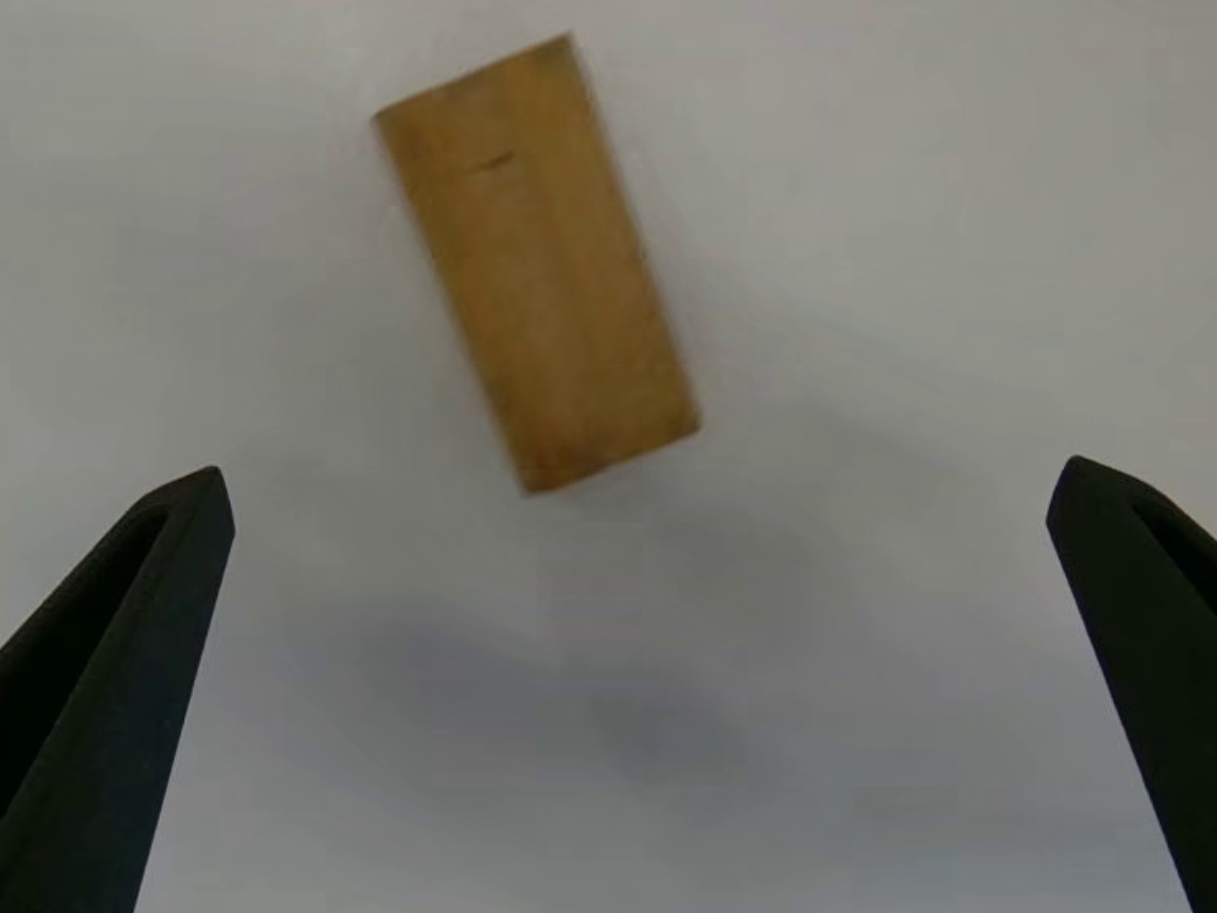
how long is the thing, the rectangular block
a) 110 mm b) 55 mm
b) 55 mm
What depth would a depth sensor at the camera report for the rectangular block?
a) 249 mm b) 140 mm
b) 140 mm
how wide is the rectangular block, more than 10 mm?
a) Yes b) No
a) Yes
